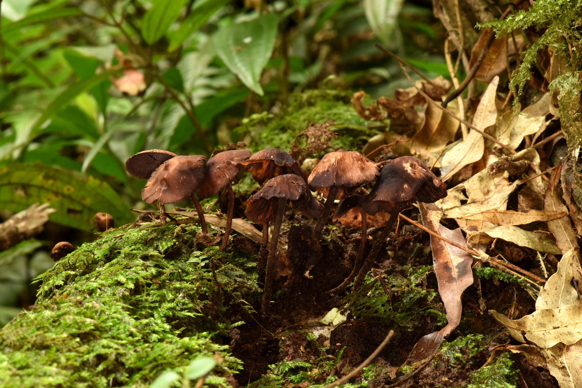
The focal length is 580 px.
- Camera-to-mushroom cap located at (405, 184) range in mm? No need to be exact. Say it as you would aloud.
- two hundred fourteen millimetres
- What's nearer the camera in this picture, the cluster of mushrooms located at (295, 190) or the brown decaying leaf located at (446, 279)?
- the cluster of mushrooms
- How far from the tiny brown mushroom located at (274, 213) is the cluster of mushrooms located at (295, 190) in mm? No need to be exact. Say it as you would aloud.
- thirty-five millimetres
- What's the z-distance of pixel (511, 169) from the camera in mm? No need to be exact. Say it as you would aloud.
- two hundred seventy-one millimetres
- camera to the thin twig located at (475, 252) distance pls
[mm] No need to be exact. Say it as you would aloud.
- two hundred forty-six millimetres
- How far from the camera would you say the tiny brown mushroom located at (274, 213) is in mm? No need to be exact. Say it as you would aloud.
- two hundred forty-six millimetres
